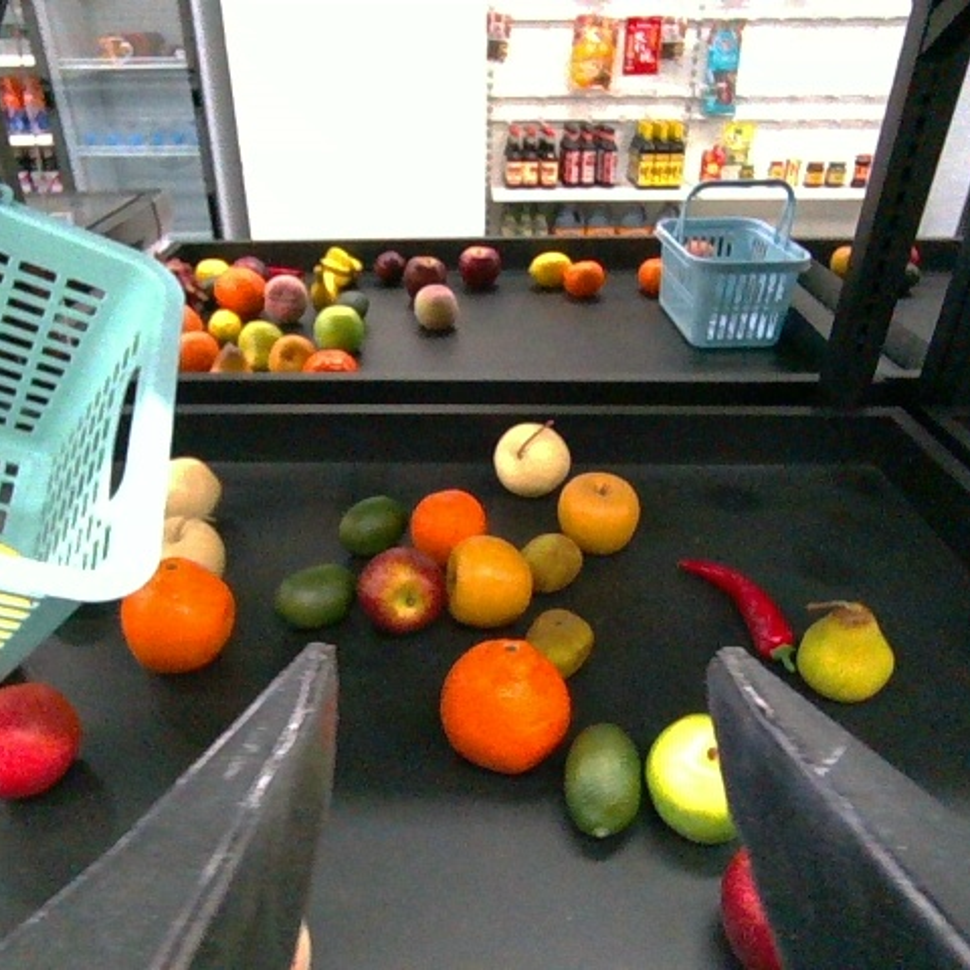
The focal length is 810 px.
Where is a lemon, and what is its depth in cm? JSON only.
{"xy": [546, 267], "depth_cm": 177.4}
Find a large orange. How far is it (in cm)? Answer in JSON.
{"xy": [506, 702], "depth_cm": 58.5}
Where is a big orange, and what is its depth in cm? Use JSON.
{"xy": [447, 516], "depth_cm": 83.2}
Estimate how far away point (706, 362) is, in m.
1.368
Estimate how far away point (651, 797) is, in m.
0.584
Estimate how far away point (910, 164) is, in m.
0.892
